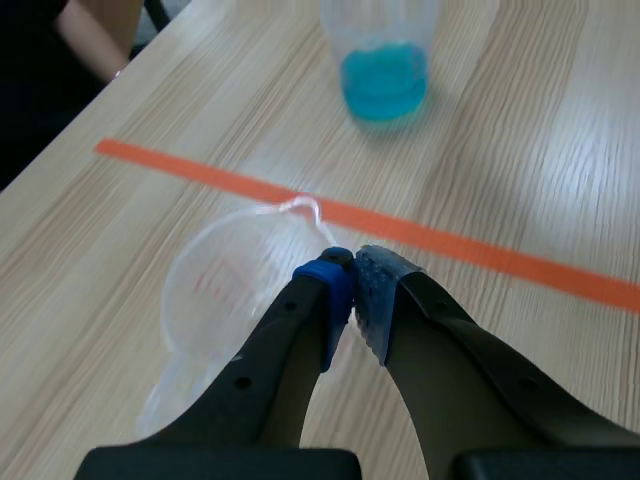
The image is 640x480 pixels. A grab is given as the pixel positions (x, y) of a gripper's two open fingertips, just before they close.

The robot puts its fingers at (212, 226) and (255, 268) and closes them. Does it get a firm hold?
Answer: Yes

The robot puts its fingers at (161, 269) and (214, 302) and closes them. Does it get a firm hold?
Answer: No

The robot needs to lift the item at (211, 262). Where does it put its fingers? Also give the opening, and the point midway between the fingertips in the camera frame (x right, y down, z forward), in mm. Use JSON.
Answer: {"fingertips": [[212, 225], [251, 277]], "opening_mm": 53, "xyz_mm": [-59, 1, 254]}

